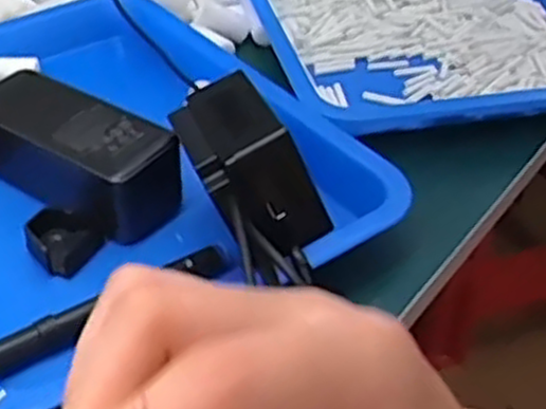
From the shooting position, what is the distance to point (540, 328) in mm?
1444

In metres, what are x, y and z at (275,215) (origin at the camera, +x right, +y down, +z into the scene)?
(0.001, 0.005, 0.413)

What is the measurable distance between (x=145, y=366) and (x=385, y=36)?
510mm

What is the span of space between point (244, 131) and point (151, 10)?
251mm

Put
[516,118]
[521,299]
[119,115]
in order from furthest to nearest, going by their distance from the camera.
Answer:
1. [521,299]
2. [516,118]
3. [119,115]

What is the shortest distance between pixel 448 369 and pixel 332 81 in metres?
0.913

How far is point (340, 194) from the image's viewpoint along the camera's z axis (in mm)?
487

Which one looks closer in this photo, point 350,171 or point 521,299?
point 350,171

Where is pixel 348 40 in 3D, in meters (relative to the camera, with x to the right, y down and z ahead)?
(0.058, -0.125, 0.628)

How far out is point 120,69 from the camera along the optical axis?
24.34 inches

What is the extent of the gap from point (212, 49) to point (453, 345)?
0.946 metres

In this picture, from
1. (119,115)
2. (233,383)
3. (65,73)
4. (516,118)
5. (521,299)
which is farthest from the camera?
(521,299)

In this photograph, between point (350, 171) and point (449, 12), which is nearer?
point (350, 171)

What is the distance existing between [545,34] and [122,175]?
374 millimetres

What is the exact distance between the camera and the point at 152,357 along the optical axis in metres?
0.168

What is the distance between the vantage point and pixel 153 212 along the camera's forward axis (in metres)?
0.455

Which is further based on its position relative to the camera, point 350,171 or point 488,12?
point 488,12

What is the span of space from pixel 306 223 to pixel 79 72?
289 millimetres

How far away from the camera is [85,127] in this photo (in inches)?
17.93

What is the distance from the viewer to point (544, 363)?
4.787 feet

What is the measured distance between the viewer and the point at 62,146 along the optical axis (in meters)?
0.440

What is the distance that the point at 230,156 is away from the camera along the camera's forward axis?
0.390 m

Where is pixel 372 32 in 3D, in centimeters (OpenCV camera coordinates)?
(7.7, -13.4, 63.9)
